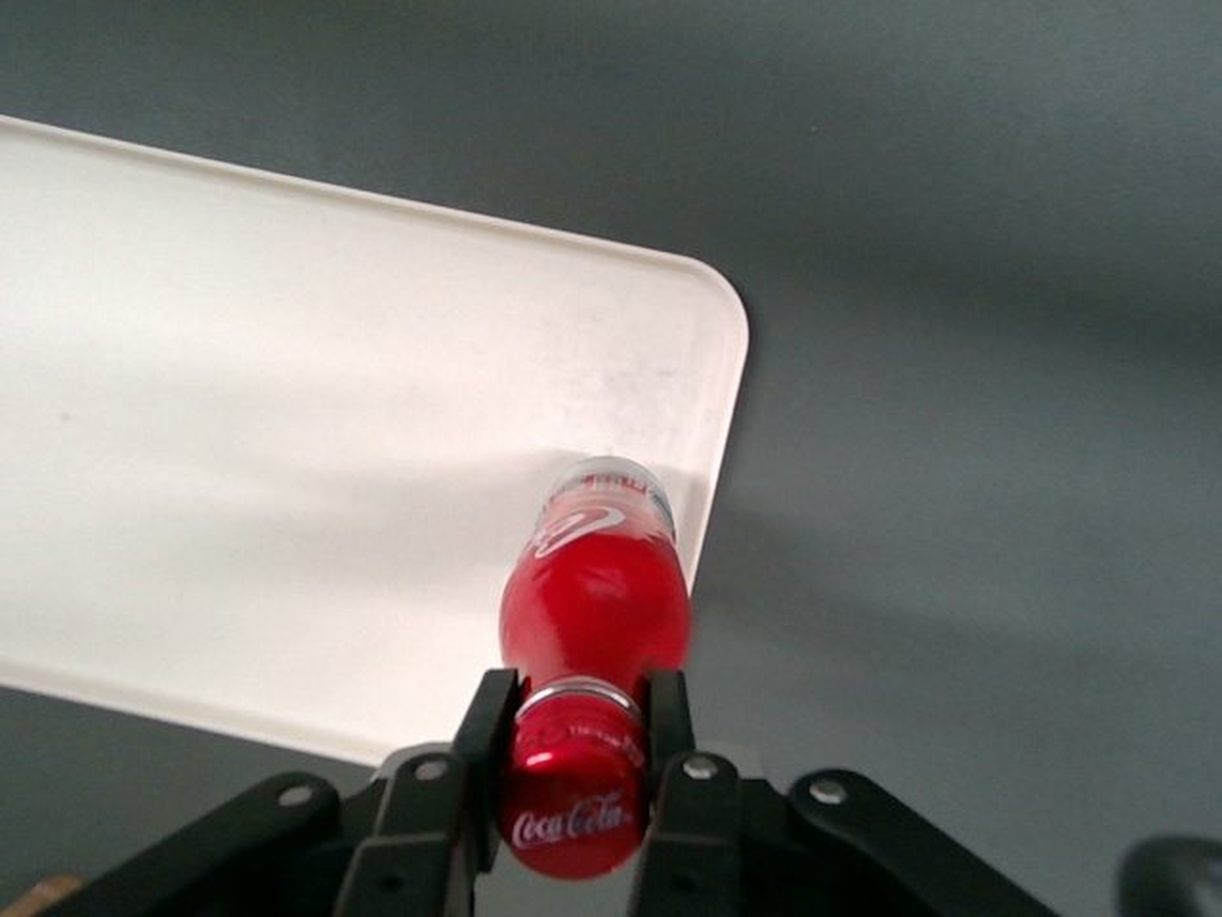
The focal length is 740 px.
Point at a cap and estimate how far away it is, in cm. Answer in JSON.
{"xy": [575, 801], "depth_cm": 12.1}
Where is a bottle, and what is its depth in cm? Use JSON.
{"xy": [596, 610], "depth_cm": 16.6}
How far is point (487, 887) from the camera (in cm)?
38.2
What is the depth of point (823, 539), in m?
0.35
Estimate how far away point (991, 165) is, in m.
0.32
